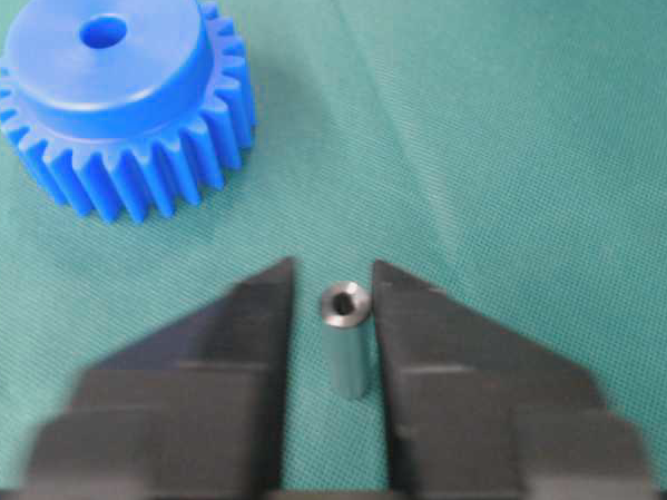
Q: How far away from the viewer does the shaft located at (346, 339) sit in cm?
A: Around 15.9 cm.
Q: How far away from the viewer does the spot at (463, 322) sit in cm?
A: Around 11.2 cm.
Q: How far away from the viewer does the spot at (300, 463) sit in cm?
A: Around 19.0 cm.
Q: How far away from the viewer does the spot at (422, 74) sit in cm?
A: Around 25.9 cm.
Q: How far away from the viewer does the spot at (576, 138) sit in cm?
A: Around 24.1 cm.
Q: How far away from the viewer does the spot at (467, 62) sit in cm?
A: Around 26.1 cm.
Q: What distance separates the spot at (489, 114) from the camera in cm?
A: Its depth is about 24.8 cm.
